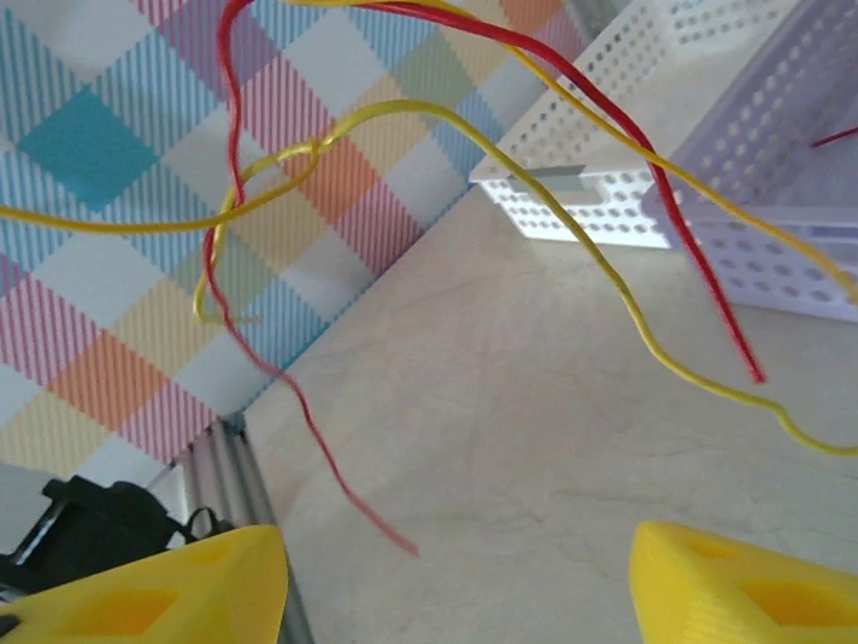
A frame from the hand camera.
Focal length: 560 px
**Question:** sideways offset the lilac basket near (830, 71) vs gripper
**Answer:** right 9.7 inches

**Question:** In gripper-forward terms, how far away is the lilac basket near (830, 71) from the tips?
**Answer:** 13.2 inches

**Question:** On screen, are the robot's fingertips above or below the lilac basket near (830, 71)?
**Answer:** below

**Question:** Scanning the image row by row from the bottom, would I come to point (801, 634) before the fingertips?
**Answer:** yes

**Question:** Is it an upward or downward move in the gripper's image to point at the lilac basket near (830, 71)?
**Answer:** up

